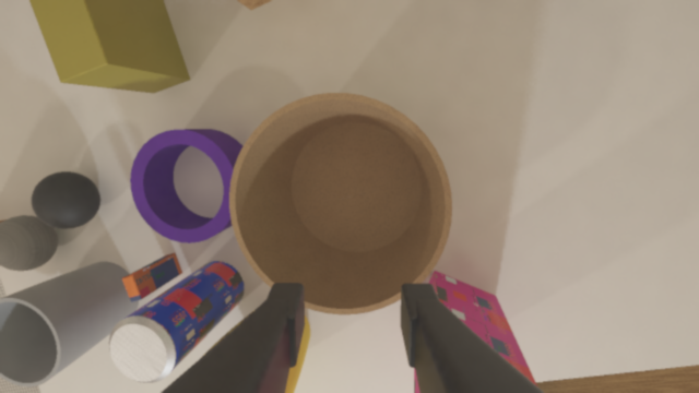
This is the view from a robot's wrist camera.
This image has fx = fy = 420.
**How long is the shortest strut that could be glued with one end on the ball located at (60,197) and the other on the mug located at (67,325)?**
1.7 in

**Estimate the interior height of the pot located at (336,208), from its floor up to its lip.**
3.7 in

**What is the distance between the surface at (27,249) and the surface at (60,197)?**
2.9 in

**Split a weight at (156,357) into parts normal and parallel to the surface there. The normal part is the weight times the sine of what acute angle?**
90 deg

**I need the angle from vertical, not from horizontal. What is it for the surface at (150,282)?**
0 deg

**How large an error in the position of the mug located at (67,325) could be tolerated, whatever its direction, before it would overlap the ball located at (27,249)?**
1.0 in

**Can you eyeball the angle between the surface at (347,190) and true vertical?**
90 deg

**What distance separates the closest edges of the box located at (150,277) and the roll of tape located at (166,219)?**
1.4 in

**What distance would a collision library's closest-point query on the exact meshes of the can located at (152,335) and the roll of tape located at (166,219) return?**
1.2 in

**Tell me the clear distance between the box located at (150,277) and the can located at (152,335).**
0.7 in

